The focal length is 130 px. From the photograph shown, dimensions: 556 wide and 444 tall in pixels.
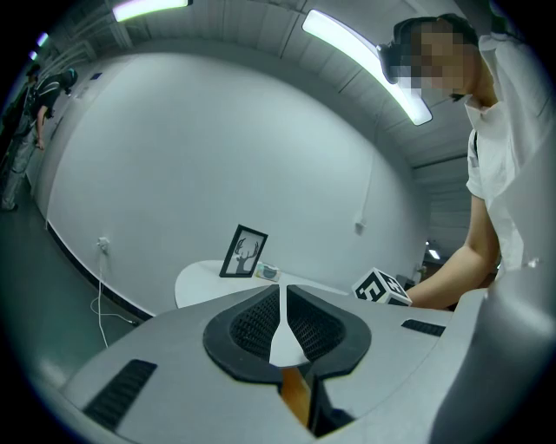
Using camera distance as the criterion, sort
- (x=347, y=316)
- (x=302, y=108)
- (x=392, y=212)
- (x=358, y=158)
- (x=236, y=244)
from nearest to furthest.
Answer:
(x=347, y=316) < (x=236, y=244) < (x=302, y=108) < (x=358, y=158) < (x=392, y=212)

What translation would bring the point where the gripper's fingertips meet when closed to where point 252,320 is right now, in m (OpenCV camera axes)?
(-0.025, 0.009, -0.040)

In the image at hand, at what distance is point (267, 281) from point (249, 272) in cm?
10.1

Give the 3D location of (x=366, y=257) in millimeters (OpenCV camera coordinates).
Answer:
(794, 341, 1064)

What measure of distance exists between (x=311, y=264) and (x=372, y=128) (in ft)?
5.186

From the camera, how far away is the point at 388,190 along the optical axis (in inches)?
45.62

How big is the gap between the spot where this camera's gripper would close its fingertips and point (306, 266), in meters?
0.838

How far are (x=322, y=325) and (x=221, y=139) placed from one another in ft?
3.144

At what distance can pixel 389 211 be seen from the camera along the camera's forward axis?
45.81 inches

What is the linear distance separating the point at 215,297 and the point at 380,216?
4.749 ft

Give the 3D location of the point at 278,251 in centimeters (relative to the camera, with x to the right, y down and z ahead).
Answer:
(-1.2, 19.7, 82.6)

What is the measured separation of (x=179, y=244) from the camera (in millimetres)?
657

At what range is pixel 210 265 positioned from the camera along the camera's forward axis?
1.563 feet

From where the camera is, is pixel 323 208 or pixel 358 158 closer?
pixel 323 208

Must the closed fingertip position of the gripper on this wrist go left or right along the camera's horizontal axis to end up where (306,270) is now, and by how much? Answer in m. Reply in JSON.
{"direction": "right", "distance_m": 0.176}

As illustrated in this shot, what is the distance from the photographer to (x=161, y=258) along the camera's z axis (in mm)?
620

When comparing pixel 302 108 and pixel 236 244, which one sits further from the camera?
pixel 302 108

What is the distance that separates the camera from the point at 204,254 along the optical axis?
27.58 inches

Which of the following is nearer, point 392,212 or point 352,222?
point 352,222

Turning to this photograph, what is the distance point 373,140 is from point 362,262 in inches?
50.12

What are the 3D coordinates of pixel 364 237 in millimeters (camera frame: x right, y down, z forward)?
(749, 142, 1048)

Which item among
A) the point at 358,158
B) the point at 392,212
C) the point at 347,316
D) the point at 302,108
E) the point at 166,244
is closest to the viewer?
the point at 347,316

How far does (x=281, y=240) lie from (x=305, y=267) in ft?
0.885

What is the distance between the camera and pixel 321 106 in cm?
91.6

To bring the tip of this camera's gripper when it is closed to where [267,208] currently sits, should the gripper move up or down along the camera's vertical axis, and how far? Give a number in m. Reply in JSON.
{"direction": "up", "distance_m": 0.132}

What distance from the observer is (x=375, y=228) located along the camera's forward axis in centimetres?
109.3

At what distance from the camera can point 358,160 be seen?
40.14 inches
